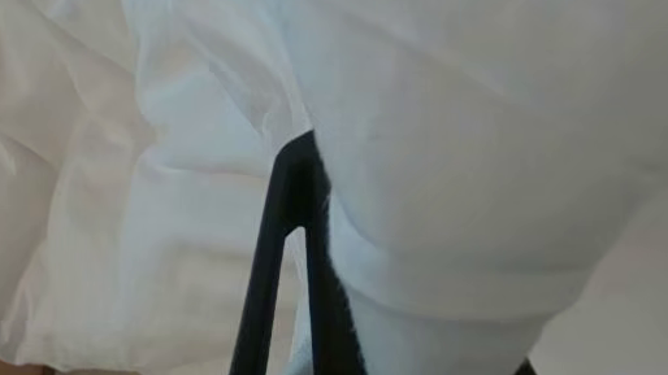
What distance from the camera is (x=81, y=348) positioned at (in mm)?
425

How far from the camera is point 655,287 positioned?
0.212 m

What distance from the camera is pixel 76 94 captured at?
417mm

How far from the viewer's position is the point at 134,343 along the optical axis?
0.361 m

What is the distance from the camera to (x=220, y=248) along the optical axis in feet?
0.948

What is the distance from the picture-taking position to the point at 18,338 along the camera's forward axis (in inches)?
19.54

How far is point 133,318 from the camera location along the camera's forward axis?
357mm

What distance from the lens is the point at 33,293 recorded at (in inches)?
18.88
